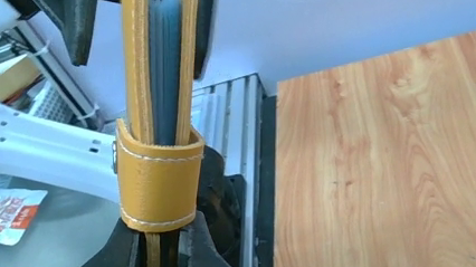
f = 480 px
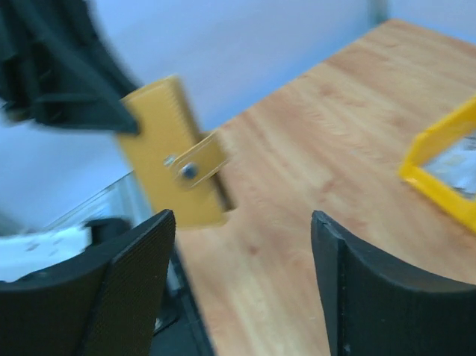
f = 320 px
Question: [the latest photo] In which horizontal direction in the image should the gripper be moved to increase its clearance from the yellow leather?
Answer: right

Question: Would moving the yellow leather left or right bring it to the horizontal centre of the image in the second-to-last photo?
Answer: right

